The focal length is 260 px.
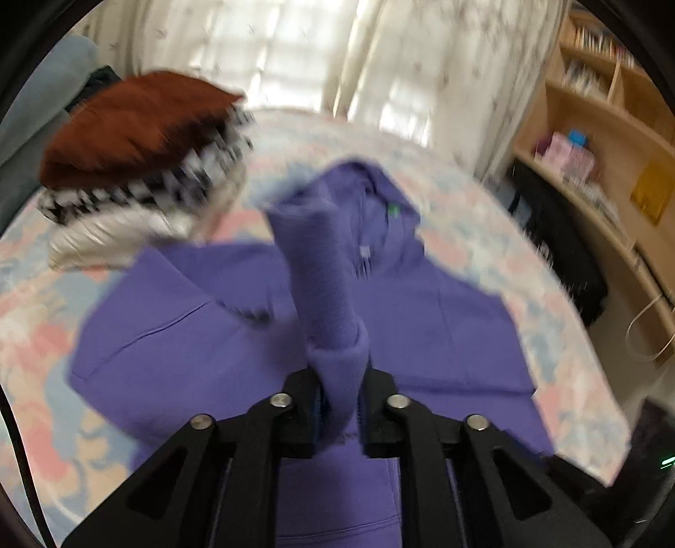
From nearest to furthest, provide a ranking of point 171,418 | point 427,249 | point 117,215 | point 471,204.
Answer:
1. point 171,418
2. point 117,215
3. point 427,249
4. point 471,204

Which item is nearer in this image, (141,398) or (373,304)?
(141,398)

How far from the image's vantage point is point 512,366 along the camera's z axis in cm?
30.5

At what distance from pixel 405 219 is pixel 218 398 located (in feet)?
1.320

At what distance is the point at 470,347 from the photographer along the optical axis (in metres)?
0.314

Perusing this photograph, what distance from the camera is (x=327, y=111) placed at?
105.2cm

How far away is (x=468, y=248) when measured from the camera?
517 mm

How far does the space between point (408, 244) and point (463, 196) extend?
48.0 centimetres

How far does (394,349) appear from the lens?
0.280 m

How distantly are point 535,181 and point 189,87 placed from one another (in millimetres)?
1268

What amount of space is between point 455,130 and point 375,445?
137.6 cm

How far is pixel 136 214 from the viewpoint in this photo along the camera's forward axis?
226 mm

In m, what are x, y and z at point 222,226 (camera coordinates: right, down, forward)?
(-0.175, -0.090, 0.366)

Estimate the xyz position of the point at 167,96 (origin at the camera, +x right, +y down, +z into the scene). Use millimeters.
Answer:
(-222, -250, 219)

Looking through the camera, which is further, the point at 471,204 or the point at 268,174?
the point at 471,204

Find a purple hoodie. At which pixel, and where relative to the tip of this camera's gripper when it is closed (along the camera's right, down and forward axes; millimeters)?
(422, 329), offset (110, 21, 181)

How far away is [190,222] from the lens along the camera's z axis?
0.924ft

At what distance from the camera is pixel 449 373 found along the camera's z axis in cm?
27.6
